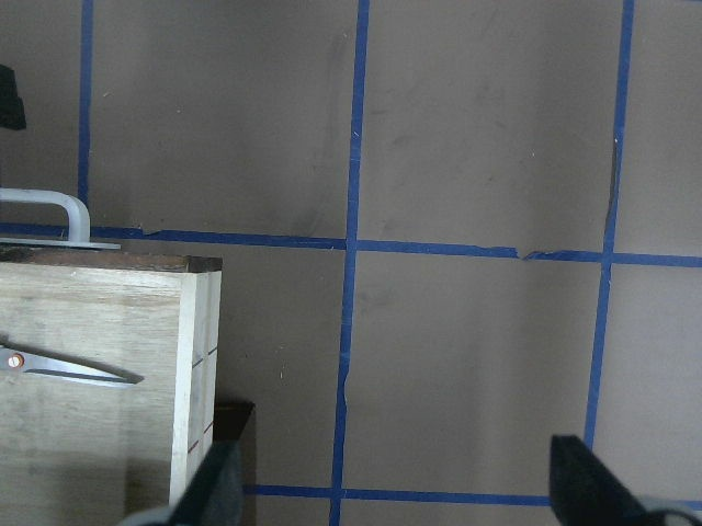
Aligning the TCP with the white handle near 79,218 requires a shift to the left.
Looking through the wrist camera, the vertical separation between the gripper's forward line and the white handle near 79,218 is 7 cm up.
